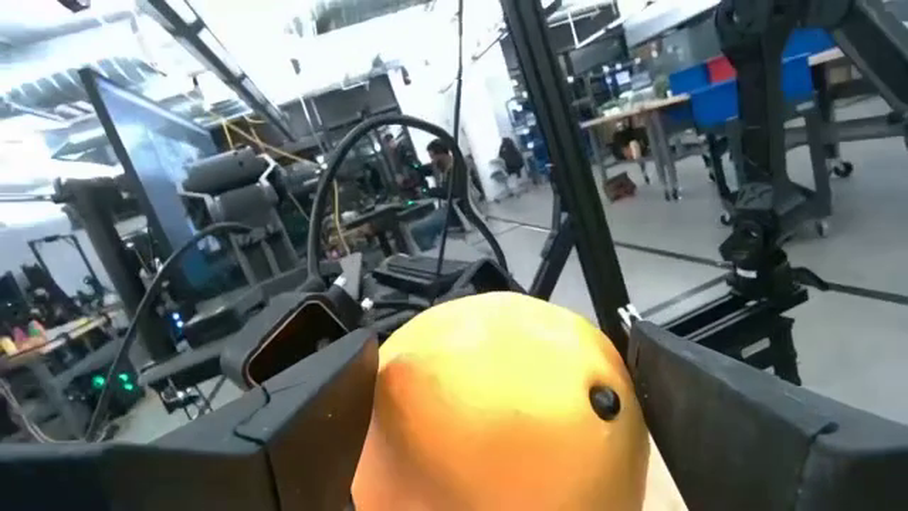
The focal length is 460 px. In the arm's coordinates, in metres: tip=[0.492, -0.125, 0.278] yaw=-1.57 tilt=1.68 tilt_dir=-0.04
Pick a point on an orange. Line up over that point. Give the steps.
Orange: pixel (497, 405)
Going straight down, the gripper lands at: (500, 340)
Error right in the picture ≈ -0.004 m
Error up in the picture ≈ -0.022 m
Picture right, in the arm's axes = (cos(yaw), sin(yaw)) = (cos(-1.57), sin(-1.57)) = (0.001, -1.000)
Picture up, in the arm's axes = (-sin(yaw), cos(yaw)) = (1.000, 0.001)
Move = error right × picture right + error up × picture up = -0.004 × (0.001, -1.000) + (-0.022) × (1.000, 0.001) = (-0.022, 0.004) m
Target = tip + move = (0.492, -0.125) + (-0.022, 0.004) = (0.470, -0.121) m
Length of the move = √((-0.022)² + 0.004²) = 0.022 m
Lined up before the move (within 0.02 m)? 0.022 ≥ 0.02, so no
